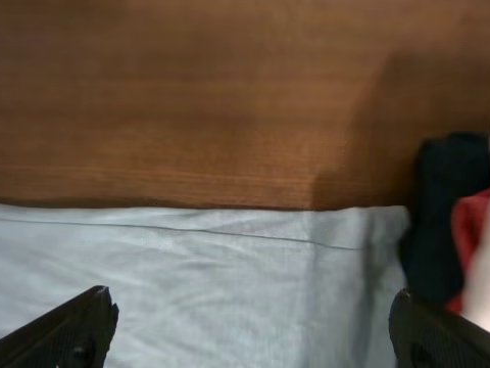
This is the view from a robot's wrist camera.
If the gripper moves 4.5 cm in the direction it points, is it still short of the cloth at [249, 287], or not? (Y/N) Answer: Y
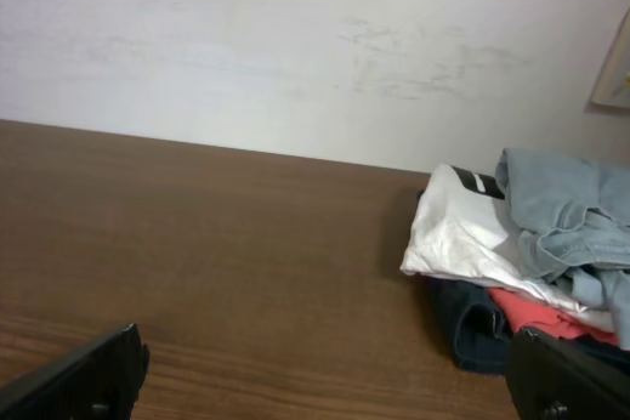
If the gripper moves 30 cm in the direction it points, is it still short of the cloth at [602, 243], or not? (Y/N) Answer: N
